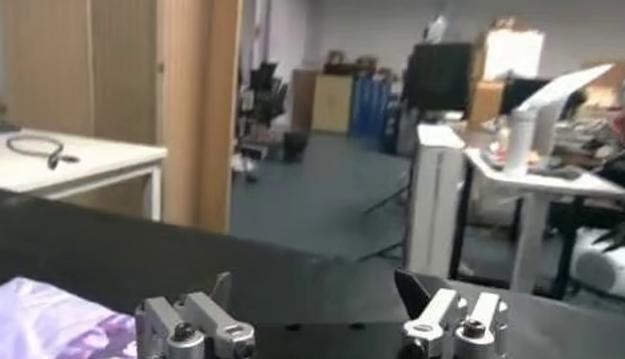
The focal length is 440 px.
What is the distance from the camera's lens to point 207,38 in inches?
91.20

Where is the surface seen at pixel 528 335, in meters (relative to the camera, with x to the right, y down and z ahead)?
(0.189, 0.137, 0.391)

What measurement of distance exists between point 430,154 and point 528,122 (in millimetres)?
266

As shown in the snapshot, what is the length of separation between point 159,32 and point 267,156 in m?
1.505

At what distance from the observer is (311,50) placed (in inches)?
245.03

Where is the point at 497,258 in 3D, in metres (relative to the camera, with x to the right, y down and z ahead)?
(0.867, 0.370, 2.099)

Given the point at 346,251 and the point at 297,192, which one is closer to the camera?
the point at 346,251

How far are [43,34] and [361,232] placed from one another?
1.996 metres

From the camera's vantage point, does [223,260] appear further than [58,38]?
No

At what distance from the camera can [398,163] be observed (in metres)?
3.421

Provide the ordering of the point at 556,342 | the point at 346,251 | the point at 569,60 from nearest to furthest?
the point at 556,342 → the point at 346,251 → the point at 569,60

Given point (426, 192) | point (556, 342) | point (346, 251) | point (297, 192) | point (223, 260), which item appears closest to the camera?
point (556, 342)

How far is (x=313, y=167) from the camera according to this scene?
3.182m

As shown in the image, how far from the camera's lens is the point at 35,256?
441 mm

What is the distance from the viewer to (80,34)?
2234 millimetres

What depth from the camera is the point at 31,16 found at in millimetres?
2267

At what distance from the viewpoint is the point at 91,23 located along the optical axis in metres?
2.201

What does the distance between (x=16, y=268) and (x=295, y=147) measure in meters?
3.243

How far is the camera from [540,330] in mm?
400

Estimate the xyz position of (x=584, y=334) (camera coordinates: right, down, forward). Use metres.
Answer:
(0.242, 0.138, 0.399)

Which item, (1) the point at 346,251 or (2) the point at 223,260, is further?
(1) the point at 346,251

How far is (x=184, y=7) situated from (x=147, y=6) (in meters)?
0.171

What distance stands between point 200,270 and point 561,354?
1.095 feet
